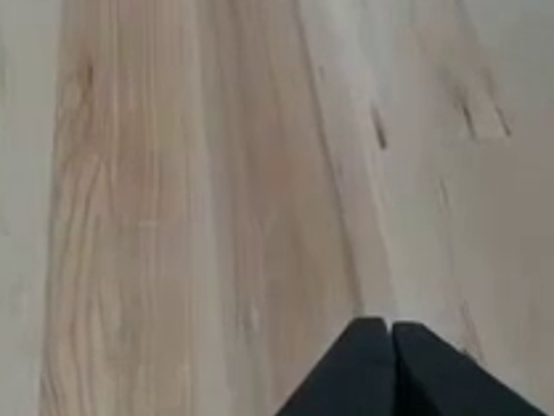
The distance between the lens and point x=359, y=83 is 26 cm.
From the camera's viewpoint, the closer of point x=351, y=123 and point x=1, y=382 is point x=1, y=382.
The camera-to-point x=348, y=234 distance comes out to 23 cm.
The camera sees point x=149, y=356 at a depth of 21 cm.
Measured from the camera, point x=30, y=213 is 23 cm away.
